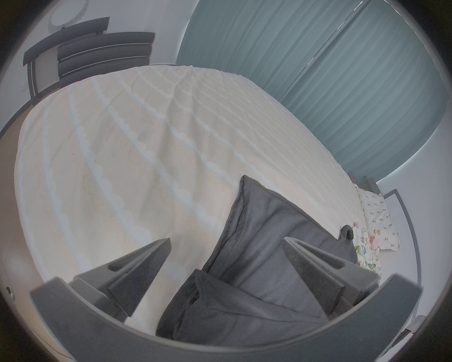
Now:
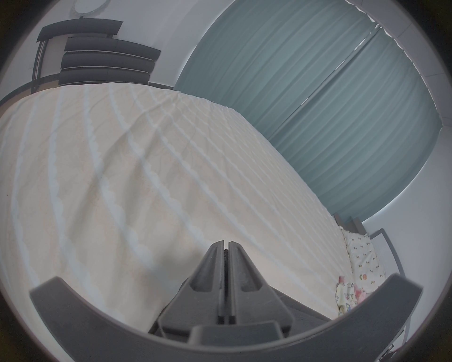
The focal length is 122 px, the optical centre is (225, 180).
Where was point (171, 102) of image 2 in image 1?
[190, 75]
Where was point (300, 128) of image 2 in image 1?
[309, 87]
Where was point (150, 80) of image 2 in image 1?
[149, 63]
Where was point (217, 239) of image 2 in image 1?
[255, 162]
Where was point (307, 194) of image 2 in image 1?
[320, 149]
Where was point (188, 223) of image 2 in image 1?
[235, 151]
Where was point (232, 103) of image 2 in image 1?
[237, 70]
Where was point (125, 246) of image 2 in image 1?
[201, 162]
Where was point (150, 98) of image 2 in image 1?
[173, 74]
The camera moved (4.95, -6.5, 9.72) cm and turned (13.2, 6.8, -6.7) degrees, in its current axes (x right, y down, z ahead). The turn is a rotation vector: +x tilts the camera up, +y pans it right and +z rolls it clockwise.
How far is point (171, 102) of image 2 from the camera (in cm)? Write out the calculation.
In image 1: (190, 75)
Lens distortion: too large to triangulate
Depth ≈ 39.6 cm
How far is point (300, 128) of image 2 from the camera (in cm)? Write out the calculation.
In image 1: (309, 87)
Lens distortion: too large to triangulate
Depth ≈ 112.4 cm
